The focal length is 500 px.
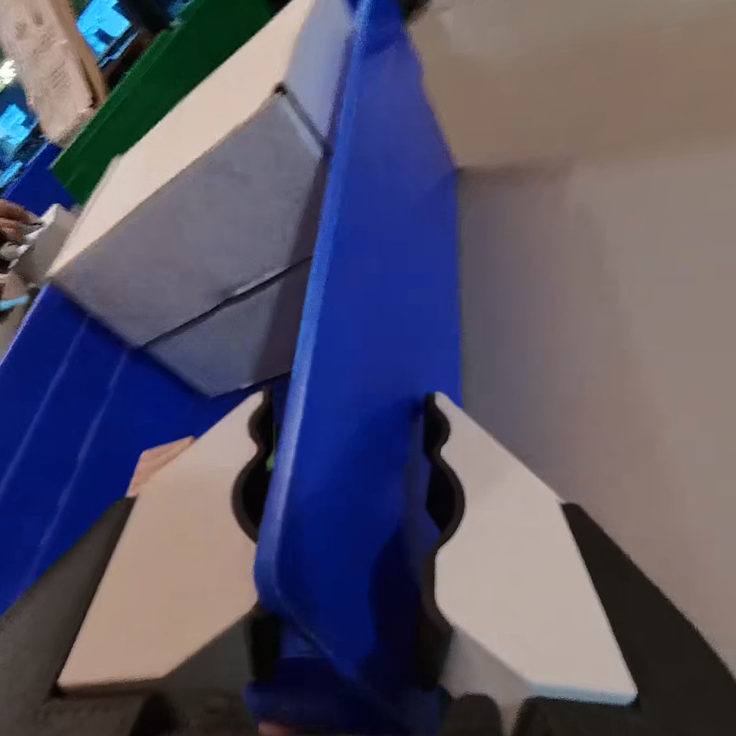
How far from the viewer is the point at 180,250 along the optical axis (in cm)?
22.3

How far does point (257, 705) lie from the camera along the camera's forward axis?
113 mm

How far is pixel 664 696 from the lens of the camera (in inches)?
2.26

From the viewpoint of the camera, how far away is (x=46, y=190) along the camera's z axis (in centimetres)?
111.4

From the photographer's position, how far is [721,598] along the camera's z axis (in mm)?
116

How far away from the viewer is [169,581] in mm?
70

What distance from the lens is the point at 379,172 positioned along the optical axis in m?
0.167

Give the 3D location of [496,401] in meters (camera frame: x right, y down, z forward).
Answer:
(0.048, 0.015, 0.189)

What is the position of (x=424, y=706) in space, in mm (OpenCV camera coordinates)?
(13, 77, 103)

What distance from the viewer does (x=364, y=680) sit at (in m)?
0.086

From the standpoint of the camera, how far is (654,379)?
0.526 ft

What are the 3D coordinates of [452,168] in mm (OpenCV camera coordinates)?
(43, -101, 280)
